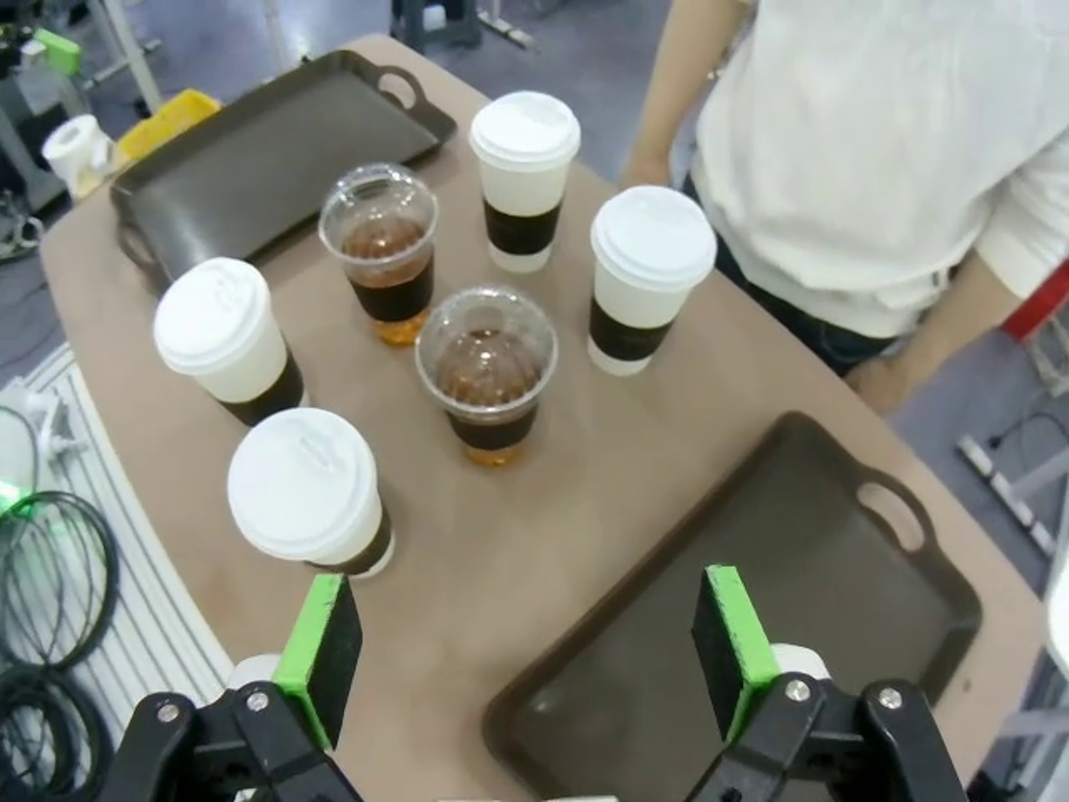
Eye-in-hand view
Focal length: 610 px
Question: What distance is the cup at [652, 234] from the camera at in inches?
Answer: 15.9 inches

Question: Could you tell me whether the cup at [652, 234] would fit into a gap 2 inches wide?
Answer: no

